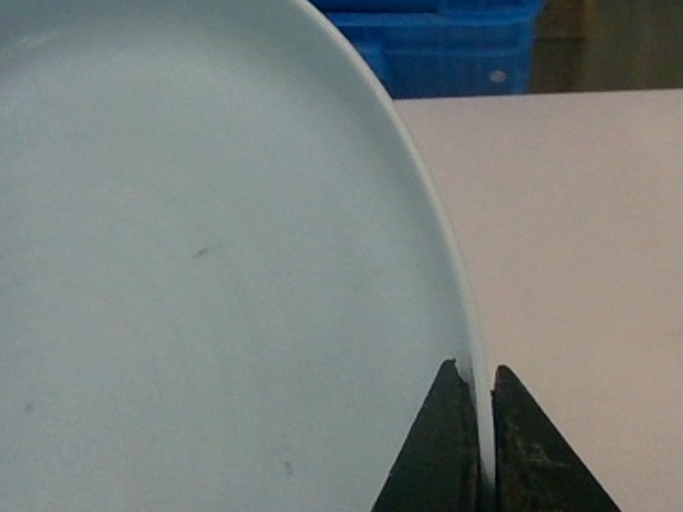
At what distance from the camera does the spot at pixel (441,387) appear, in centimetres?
8.9 cm.
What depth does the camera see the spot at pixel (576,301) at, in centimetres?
40.2 cm.
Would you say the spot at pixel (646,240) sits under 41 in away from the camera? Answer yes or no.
Yes.
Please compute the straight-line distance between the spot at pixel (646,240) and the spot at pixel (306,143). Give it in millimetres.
351 mm.
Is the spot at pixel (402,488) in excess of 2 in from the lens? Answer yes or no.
Yes.
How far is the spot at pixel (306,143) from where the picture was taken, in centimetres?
12.1 cm.
